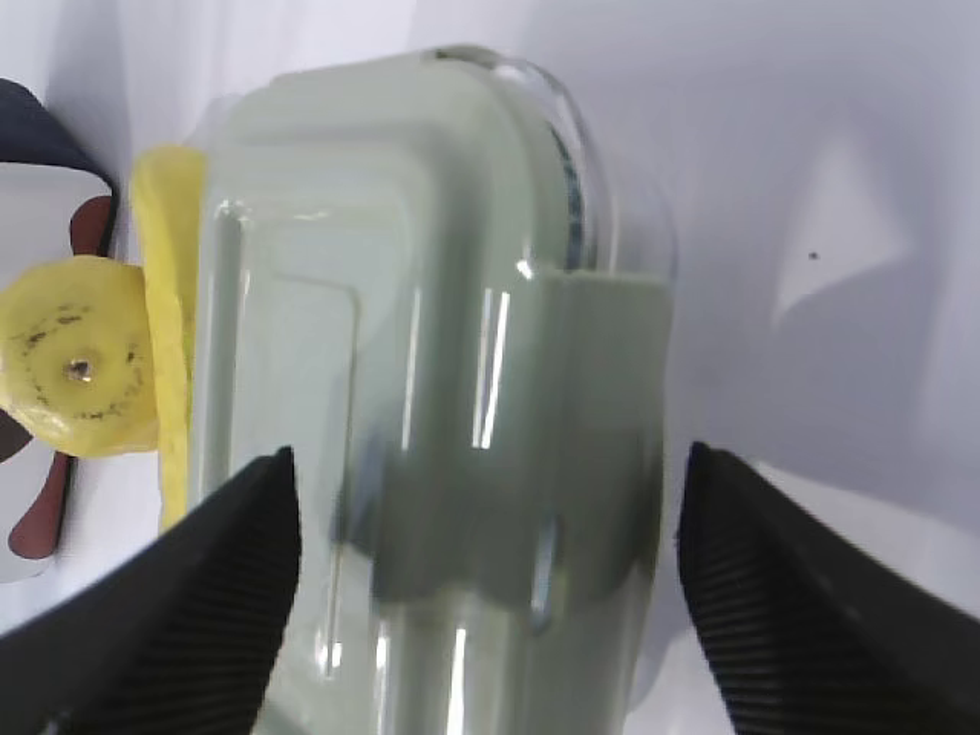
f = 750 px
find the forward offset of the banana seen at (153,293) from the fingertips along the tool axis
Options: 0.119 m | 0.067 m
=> 0.119 m
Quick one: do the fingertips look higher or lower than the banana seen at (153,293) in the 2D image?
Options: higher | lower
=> lower
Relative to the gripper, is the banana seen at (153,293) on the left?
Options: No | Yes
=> Yes
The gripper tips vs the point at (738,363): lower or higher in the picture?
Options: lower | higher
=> lower
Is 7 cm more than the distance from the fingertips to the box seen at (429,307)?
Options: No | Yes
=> Yes
